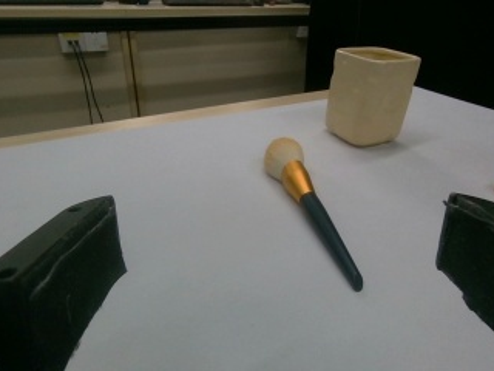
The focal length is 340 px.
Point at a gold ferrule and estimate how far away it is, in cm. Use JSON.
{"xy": [297, 181], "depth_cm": 31.3}
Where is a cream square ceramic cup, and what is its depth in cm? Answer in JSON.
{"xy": [375, 71], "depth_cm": 37.7}
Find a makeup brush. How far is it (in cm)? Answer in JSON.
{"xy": [284, 158], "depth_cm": 33.7}
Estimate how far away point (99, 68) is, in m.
1.366
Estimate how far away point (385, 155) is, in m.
0.418
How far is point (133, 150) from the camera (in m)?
0.403
